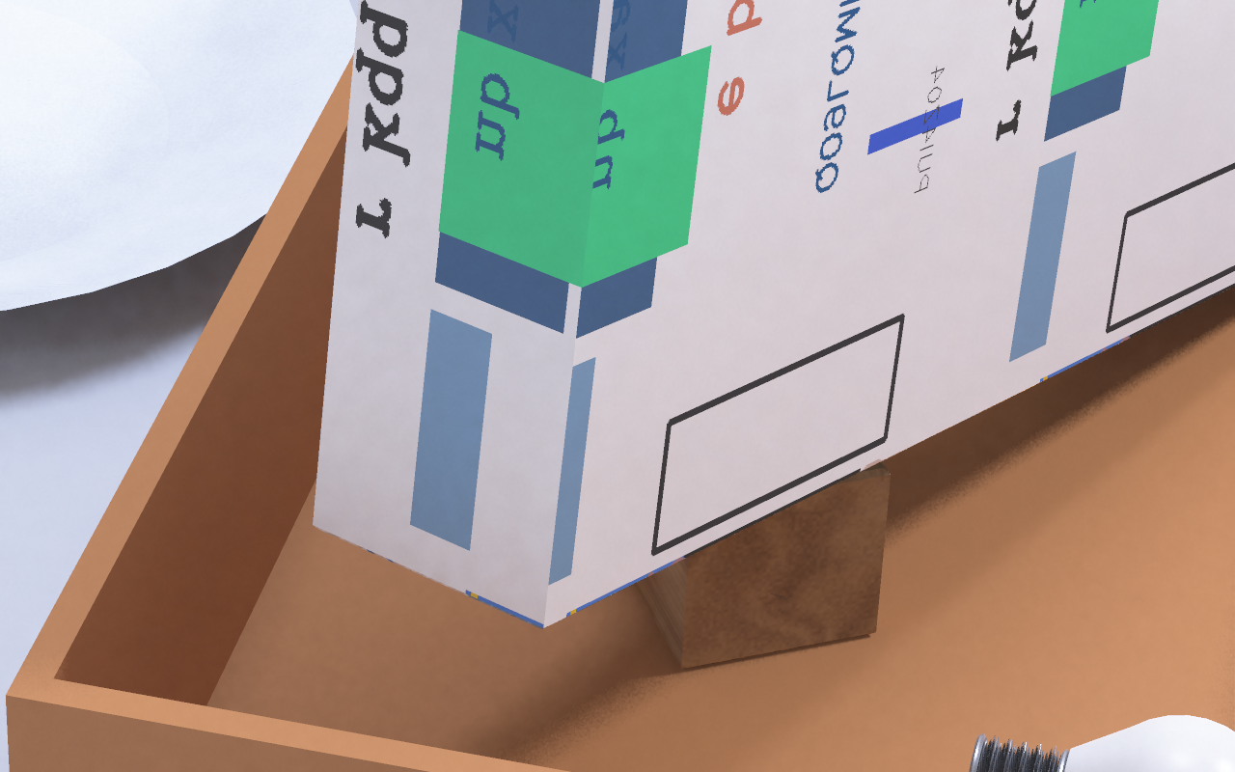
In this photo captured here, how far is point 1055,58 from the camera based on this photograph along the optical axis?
86.0cm

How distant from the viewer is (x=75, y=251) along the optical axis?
0.99 meters

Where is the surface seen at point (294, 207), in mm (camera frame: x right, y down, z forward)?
(-63, -34, 881)

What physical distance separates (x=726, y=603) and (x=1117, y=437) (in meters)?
0.12

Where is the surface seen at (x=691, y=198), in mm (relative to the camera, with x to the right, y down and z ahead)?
(13, -32, 772)

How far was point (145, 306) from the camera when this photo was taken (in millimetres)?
984

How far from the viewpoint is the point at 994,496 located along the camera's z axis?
0.93 meters

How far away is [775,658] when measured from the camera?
0.89 metres

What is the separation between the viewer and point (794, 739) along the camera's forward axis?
0.87m

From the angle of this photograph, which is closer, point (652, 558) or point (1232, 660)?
point (652, 558)

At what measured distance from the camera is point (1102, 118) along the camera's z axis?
0.88m

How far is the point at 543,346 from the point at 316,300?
0.15 metres

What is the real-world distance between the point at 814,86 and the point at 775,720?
0.464 feet

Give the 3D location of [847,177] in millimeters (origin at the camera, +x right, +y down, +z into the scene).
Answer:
(41, -37, 812)

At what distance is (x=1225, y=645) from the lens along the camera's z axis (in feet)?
2.94

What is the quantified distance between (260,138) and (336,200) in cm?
11.1

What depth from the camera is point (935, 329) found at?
2.813ft

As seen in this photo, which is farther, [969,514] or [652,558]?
[969,514]

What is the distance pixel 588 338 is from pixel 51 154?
29.4cm

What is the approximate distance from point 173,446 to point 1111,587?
0.20 m
